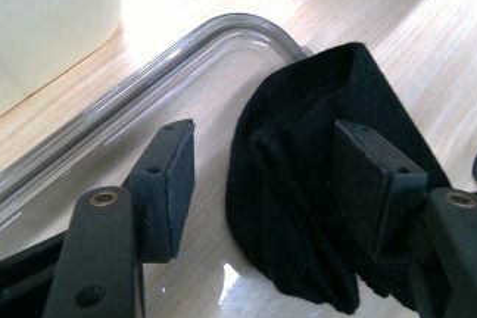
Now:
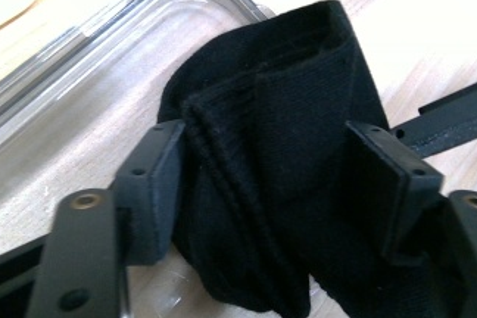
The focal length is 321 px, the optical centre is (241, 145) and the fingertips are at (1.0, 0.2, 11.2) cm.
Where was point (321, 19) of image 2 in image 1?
[350, 57]
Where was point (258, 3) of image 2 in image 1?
[301, 45]
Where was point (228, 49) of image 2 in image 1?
[280, 85]
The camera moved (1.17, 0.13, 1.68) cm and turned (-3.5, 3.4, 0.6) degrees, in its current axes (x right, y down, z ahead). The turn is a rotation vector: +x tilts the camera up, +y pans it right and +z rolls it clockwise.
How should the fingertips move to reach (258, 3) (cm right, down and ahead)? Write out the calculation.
In image 1: (301, 45)
Lens distortion: small
Without the rotation = (301, 45) rotated by (3.5, -3.4, -0.6) degrees = (281, 24)
Parallax in x = 281 − 258 = 23 px
Pixels from centre = 281 − 241 = 40 px
Depth = (focal length × move right − pixels from centre × move ahead) / parallax = (321 × 1.17 − 40 × 1.68) / 23 = (375.57 − 67.2) / 23 = 308.37 / 23 = 13.4 cm
Right of the camera = (x − centre x) × depth / focal length = (258 − 241) × 13.4 / 321 = 0.7 cm
Down from the camera = (y − centre y) × depth / focal length = (3 − 145) × 13.4 / 321 = -5.9 cm
Offset = (right, down, depth) − fingertips = (0.7, -5.9, 13.4) − (1.0, 0.2, 11.2) = (-0.3, -6.1, 2.2) cm
Between the fingers? no
